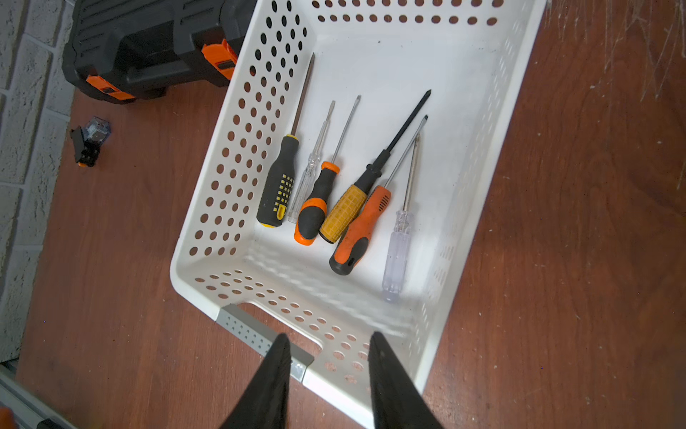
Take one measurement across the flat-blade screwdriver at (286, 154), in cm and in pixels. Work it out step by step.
Actual span ≈ 19.0 cm
Opposite edges: (267, 226), (313, 54)
Span in pixels = √((313 − 267)² + (226 − 54)²) = 178 px
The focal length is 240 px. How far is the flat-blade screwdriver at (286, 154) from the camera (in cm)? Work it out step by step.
Depth = focal length × actual span / span in pixels = 240 × 19.0 / 178 = 25.6 cm
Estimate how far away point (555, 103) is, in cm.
19.2
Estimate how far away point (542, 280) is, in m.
0.181
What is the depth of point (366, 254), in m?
0.230
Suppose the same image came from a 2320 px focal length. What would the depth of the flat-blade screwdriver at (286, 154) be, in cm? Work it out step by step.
Depth = focal length × actual span / span in pixels = 2320 × 19.0 / 178 = 247.6 cm
